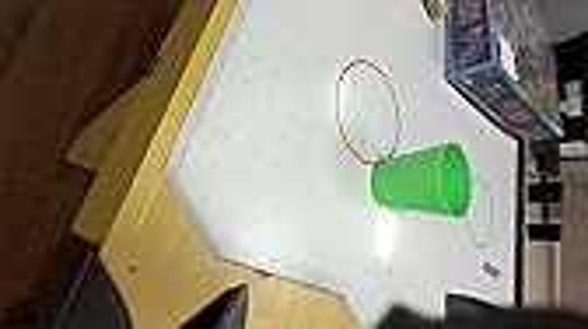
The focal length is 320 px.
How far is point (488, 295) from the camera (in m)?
0.568
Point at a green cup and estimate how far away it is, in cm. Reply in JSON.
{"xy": [421, 183], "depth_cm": 31.2}
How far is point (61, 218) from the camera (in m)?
0.788
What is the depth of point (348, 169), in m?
0.345
